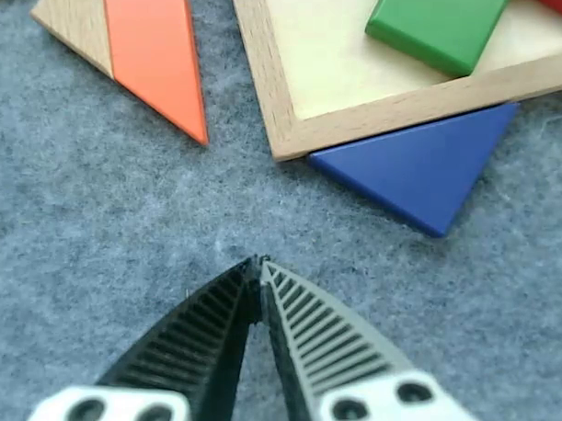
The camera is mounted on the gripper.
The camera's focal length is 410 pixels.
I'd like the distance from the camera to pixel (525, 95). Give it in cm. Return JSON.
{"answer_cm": 12}
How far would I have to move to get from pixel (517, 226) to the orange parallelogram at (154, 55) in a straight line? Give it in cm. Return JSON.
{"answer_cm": 12}
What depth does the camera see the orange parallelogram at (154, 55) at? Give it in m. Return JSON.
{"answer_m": 0.13}
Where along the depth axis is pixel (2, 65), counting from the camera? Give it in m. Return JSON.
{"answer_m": 0.14}
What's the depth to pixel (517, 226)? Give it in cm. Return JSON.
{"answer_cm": 13}
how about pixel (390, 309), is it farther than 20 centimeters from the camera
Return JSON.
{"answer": false}
